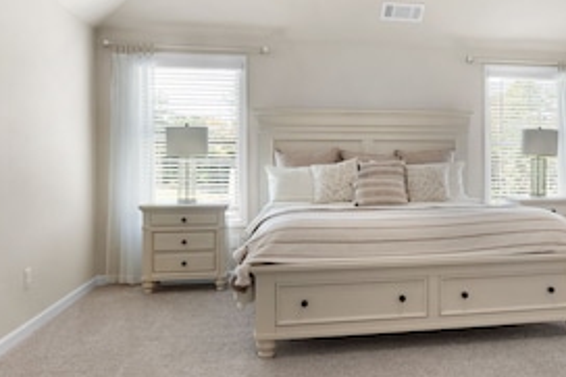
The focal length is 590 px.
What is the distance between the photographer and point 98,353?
3682mm

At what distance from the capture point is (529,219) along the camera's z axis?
11.3ft

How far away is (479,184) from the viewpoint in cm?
569

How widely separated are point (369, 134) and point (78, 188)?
2.49m

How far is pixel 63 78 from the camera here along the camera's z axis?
482 centimetres

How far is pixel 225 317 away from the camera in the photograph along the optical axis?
170 inches

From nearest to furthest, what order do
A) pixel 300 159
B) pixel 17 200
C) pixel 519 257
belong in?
pixel 519 257 → pixel 17 200 → pixel 300 159

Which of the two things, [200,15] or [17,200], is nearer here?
[17,200]

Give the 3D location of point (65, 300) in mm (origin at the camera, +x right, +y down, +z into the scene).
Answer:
(-1528, 823, 4830)

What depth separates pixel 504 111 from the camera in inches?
227

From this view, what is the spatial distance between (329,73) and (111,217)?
2.32m

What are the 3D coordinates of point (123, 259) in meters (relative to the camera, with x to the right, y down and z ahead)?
(-1.32, 0.62, 5.63)

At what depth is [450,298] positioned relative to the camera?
134 inches

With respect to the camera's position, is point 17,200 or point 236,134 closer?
point 17,200

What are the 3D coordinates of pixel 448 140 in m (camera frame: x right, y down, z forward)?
(1.65, -0.47, 5.63)

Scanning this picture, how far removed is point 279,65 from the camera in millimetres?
5675

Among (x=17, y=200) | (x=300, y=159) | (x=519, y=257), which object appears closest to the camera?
(x=519, y=257)

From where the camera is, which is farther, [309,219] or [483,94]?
[483,94]

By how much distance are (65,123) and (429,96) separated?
10.4ft

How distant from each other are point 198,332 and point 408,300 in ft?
4.61

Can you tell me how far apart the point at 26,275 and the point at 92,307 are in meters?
0.81

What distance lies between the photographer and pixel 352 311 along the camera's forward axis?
3.39 m

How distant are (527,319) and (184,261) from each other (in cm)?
293
